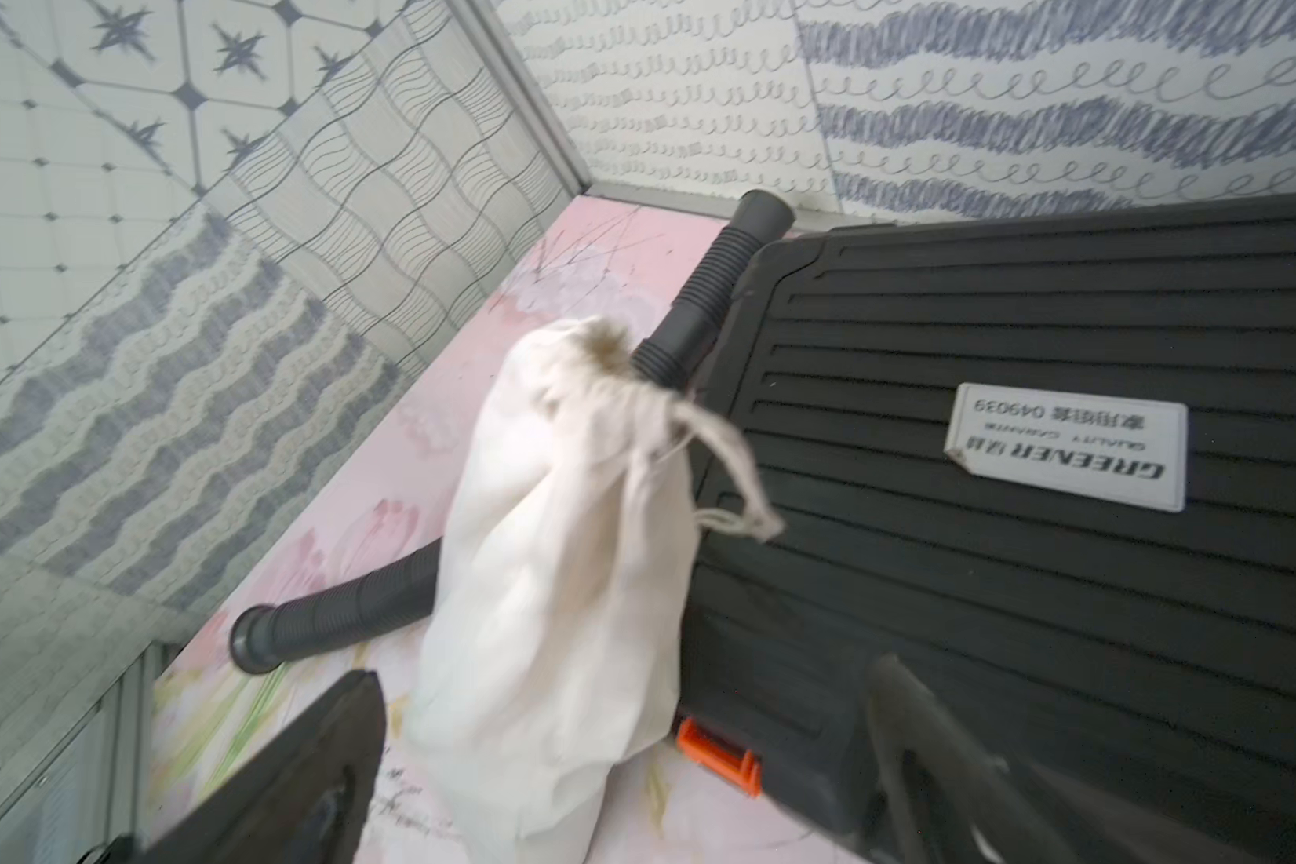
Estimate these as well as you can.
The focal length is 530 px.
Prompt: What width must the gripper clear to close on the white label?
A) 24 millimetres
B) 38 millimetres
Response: B

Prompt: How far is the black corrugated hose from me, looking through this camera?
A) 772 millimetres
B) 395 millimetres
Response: B

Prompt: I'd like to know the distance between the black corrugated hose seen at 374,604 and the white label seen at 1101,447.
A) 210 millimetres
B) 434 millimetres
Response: B

